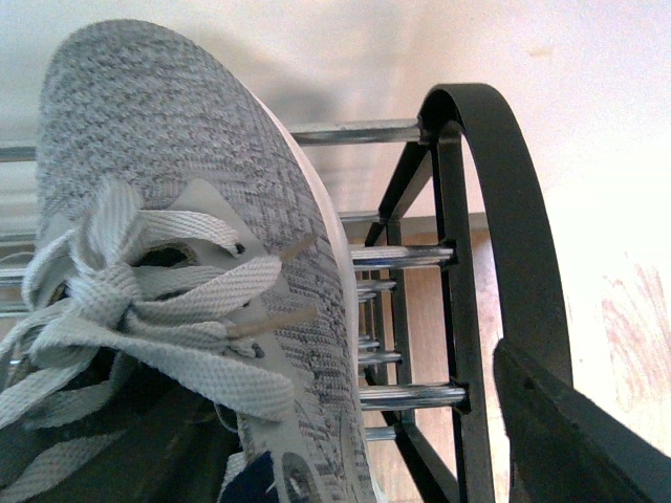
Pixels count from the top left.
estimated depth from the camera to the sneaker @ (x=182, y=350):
2.8 in.
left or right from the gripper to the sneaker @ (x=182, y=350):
Left.
